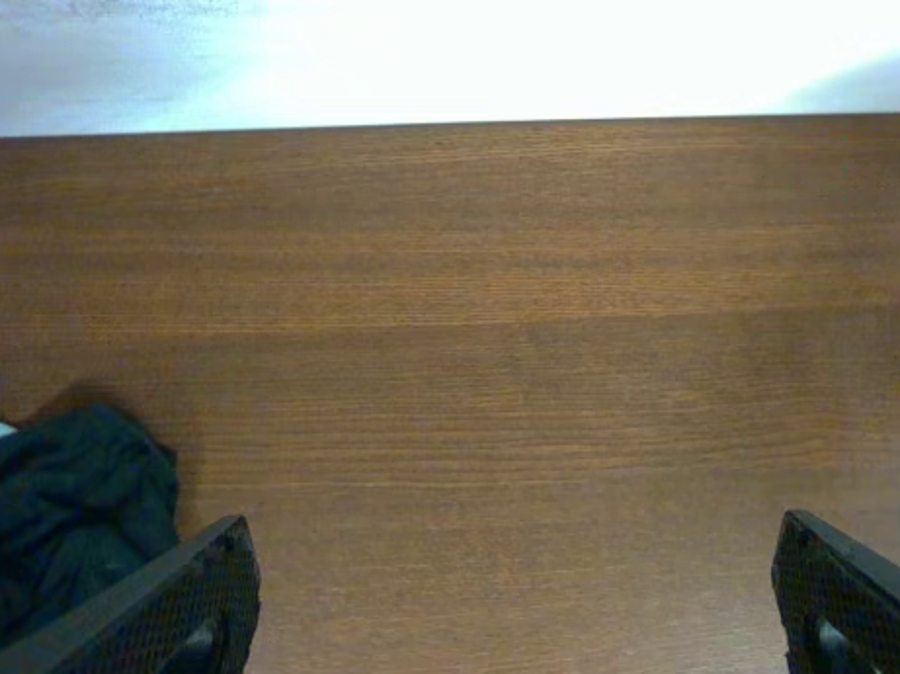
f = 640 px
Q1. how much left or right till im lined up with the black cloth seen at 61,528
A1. Left 262 millimeters

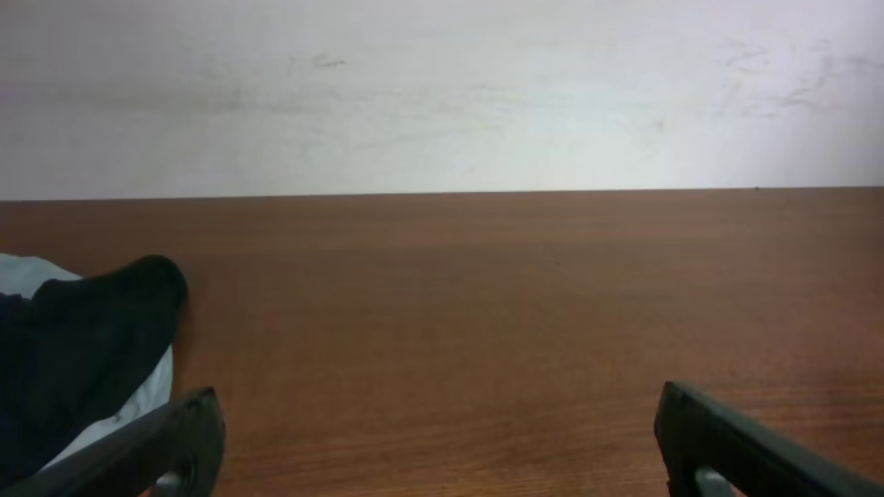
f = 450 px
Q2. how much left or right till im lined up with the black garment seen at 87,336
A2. Left 239 millimeters

